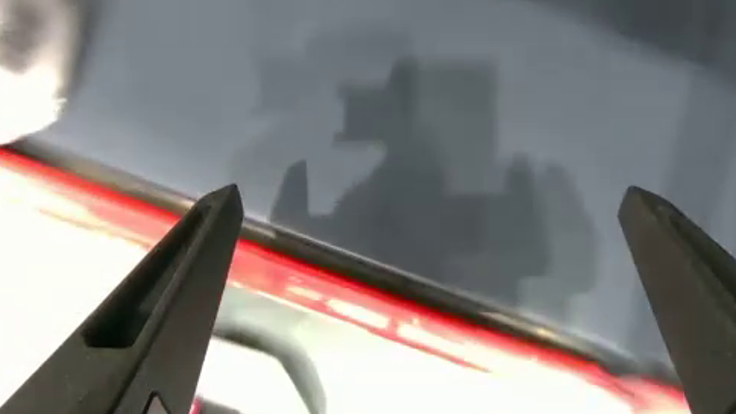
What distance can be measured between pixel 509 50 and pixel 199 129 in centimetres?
13.6

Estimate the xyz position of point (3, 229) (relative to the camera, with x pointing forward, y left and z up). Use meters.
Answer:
(0.214, 0.153, -0.010)

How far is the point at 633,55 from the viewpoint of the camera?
0.218 metres

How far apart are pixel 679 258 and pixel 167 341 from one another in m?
0.097

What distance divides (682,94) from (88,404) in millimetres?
245

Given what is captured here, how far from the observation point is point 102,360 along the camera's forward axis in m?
0.074

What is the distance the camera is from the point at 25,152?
0.202m

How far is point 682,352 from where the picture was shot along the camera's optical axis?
94mm

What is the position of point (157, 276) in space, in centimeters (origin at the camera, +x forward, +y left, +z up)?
(9.3, 3.9, -1.3)

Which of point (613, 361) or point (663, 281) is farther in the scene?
point (613, 361)

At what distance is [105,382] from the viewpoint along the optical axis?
7.1 centimetres

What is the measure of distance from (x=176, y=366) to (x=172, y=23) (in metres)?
0.170

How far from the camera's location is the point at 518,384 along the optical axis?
0.202 metres

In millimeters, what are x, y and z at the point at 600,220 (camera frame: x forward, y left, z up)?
(203, -97, -6)

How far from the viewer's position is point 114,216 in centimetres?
19.8

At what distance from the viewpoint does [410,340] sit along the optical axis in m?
0.200

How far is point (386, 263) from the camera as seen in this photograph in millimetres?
196

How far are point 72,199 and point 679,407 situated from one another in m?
0.258

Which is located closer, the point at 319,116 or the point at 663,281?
the point at 663,281

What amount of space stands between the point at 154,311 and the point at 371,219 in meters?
0.121

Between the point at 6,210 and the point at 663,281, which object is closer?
the point at 663,281
